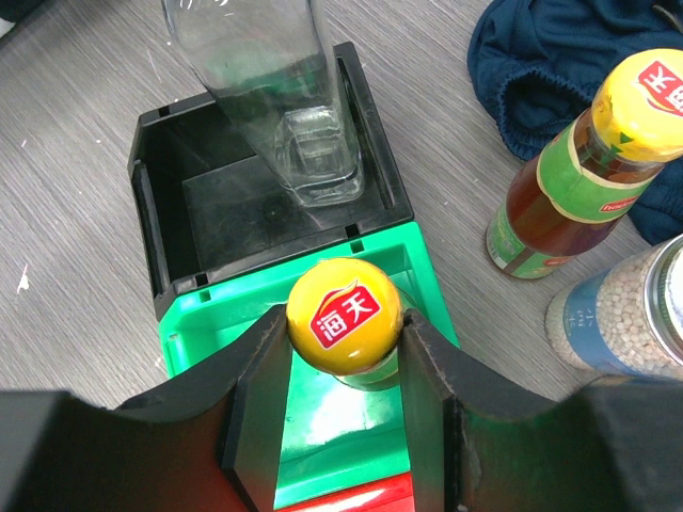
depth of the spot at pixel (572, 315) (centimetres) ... 25
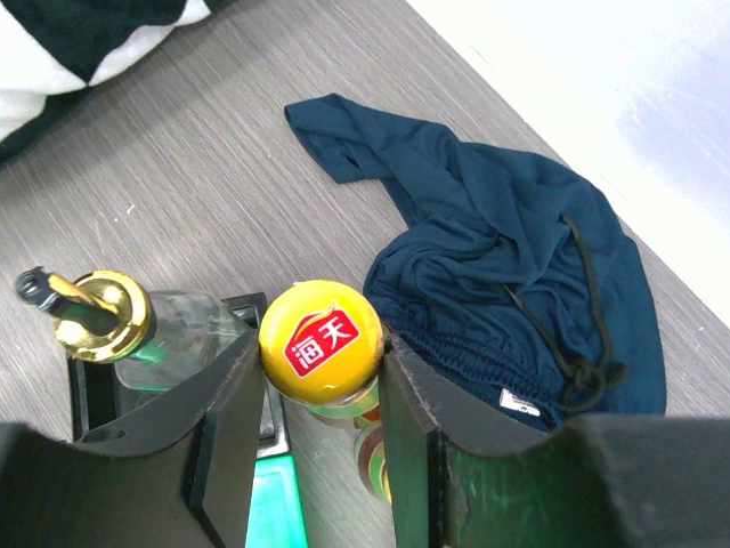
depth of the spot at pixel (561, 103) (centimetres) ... 49
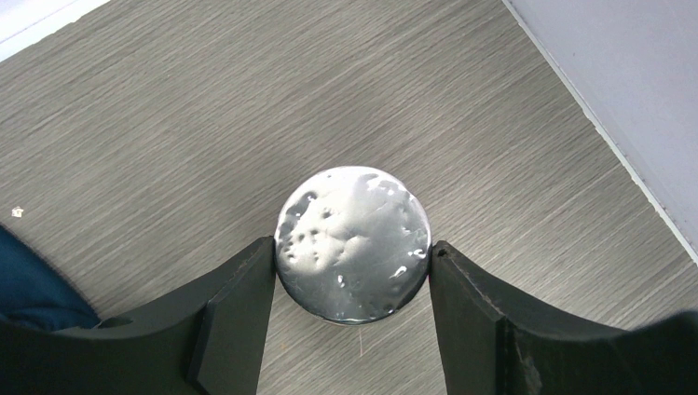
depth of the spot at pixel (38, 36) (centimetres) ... 31
